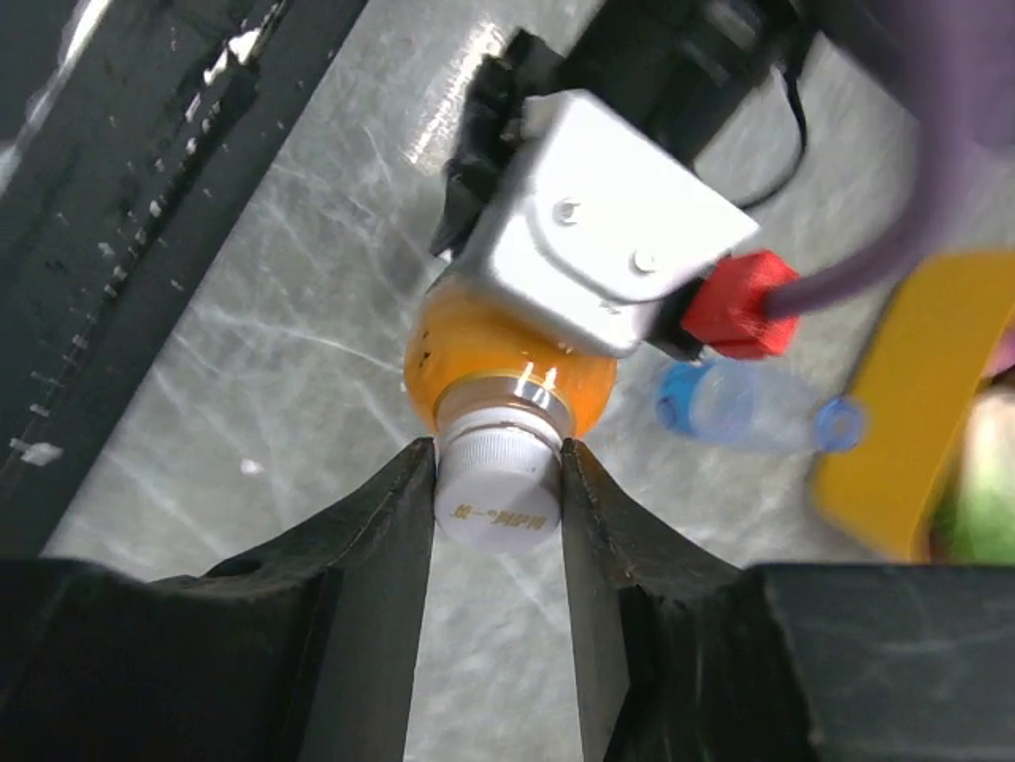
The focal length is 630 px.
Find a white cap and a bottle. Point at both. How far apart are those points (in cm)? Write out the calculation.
White cap: at (498, 464), depth ≈ 13.1 cm
Bottle: at (738, 405), depth ≈ 41.3 cm
Difference across the image ≈ 14.9 cm
Depth difference = 41.3 - 13.1 = 28.2 cm
Distance = √(difference across the image² + depth difference²) = √(14.9² + 28.2²) = 31.9 cm
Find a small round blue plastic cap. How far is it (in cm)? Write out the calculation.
Location: (841, 421)
Edge pixels: (840, 397), (840, 451)
Apparent span = 451 - 397 = 54 px
Actual span ≈ 3.2 cm
Depth = focal length × actual span / apparent span = 630 × 3.2 / 54 = 37.3 cm
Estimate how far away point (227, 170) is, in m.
0.345
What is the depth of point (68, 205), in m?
0.311
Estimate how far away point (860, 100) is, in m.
0.535
